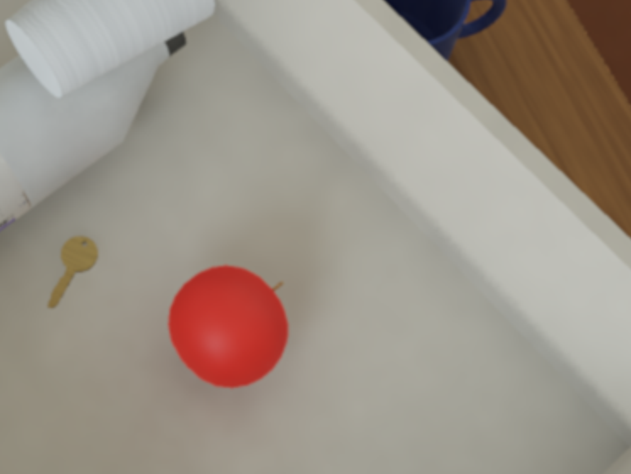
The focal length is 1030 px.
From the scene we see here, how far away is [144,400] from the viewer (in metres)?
0.673

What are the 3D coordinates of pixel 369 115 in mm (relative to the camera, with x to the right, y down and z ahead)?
(35, -79, 682)

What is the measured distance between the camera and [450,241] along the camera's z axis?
70.8 cm

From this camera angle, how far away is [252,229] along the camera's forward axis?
72.2cm

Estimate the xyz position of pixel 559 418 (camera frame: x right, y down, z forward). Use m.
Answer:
(0.158, 0.119, 0.697)

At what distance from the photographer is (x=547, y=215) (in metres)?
0.588

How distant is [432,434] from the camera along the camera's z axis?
0.685 metres

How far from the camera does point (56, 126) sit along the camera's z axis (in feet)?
2.131

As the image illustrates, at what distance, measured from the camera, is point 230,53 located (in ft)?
2.526

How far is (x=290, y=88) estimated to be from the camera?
0.756 meters

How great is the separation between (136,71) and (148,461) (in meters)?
0.256
